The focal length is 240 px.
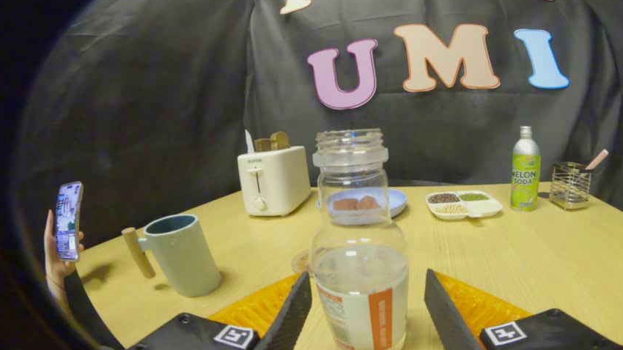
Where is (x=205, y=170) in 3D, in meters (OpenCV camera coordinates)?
(-0.543, -0.026, 1.141)

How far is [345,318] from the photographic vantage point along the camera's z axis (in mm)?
130

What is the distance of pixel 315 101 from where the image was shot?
1.103m

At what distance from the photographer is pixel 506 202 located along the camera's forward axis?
1.409ft

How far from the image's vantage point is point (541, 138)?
0.554 metres

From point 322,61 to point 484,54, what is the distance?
0.730 metres

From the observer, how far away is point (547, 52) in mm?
462

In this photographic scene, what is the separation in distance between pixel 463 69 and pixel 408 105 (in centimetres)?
28.2

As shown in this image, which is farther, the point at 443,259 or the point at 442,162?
the point at 442,162

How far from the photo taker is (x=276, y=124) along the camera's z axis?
127.2 cm

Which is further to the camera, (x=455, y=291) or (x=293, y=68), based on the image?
(x=293, y=68)

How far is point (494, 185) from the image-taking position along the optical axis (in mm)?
568

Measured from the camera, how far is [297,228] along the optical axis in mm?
534

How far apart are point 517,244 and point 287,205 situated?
0.542m

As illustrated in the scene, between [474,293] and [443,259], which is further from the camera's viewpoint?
[443,259]

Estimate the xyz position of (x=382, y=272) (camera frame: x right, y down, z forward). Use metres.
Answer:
(0.037, 0.062, 0.120)

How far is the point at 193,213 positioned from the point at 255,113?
802mm

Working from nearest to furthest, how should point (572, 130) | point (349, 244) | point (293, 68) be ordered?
point (349, 244) < point (572, 130) < point (293, 68)

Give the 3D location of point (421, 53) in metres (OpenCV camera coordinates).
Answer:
(0.403, -0.574, 0.776)

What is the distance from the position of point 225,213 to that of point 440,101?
2.898 ft

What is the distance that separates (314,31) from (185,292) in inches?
51.58

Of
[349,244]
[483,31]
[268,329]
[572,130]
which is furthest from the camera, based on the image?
[483,31]

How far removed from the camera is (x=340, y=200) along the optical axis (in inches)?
5.01
